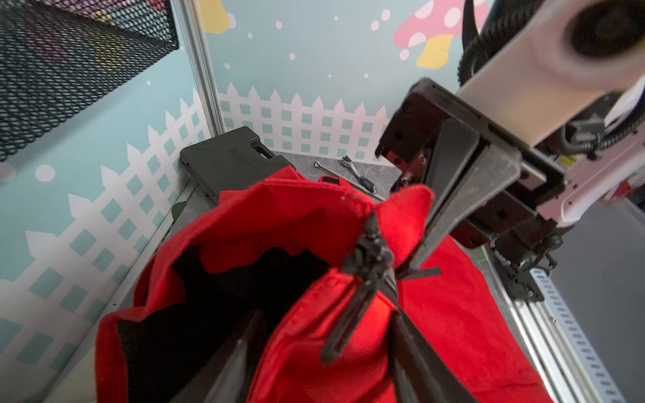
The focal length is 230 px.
Is the surface at <518, 198> less than 26 cm away from where the picture was taken?
Answer:
yep
The surface at <120, 253> vs the surface at <439, 219>: is the first one nearer the camera?
Answer:
nope
For the surface at <142, 150> and the surface at <82, 362>, how much farther from the camera is the first? (Unit: centimeters) No need to be exact. Digits only.
Answer:
14
Estimate how far from the lens the surface at <534, 259> is. (Unit: centimeters) No need to be exact. Digits only.
Answer:
48
Say the depth of the surface at <390, 345>. (Unit: centimeters) No need to be exact. Digits only.
Answer:
8
How far is the surface at <142, 150> to the surface at <82, 362>? (Unit: centimeters) No need to be exact. Digits only.
Answer:
32
If I drew a straight line from the surface at <390, 345> to the surface at <439, 219>, how long would it be? (Unit: centimeters) No need to be exact. Digits only.
Answer:
6
